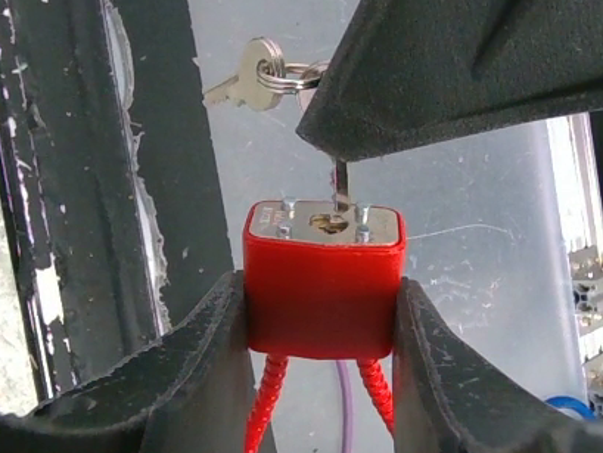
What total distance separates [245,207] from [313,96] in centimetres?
31.1

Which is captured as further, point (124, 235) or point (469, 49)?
point (124, 235)

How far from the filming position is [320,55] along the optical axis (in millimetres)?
473

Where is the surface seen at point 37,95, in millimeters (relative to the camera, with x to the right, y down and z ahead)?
(-145, -73, 364)

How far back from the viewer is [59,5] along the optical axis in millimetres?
371

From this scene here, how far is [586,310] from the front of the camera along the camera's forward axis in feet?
2.123

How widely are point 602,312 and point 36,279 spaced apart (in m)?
0.546

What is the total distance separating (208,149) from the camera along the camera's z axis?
16.38 inches

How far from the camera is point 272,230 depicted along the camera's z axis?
0.131m

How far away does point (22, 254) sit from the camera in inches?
14.03

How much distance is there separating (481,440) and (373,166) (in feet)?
1.455

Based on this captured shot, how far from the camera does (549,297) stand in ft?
2.051

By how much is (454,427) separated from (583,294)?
645 millimetres

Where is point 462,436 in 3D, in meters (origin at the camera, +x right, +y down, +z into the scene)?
(0.016, 0.020, 0.060)

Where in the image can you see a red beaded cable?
(260,419)

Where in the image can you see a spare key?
(245, 81)

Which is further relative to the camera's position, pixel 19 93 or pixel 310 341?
pixel 19 93

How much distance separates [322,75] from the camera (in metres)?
0.121

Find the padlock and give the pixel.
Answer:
(323, 286)
